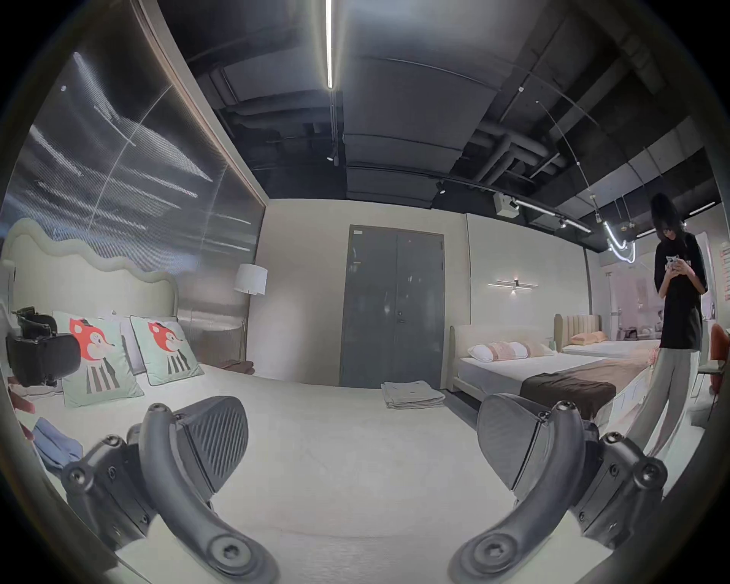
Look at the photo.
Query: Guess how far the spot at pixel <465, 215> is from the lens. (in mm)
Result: 3234
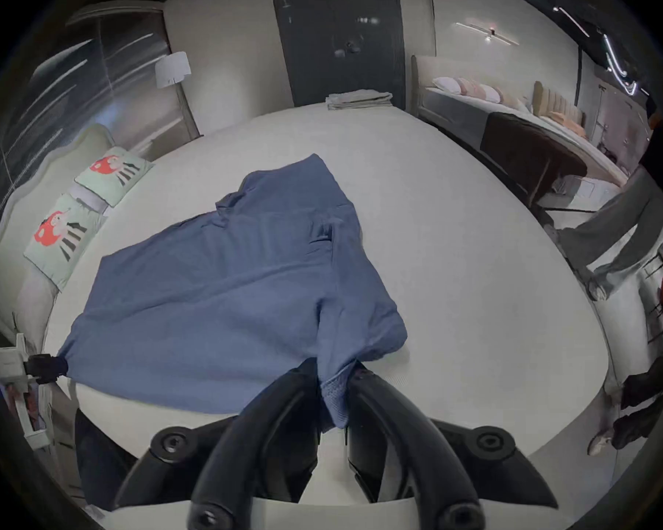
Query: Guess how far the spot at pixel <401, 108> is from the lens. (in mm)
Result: 2218
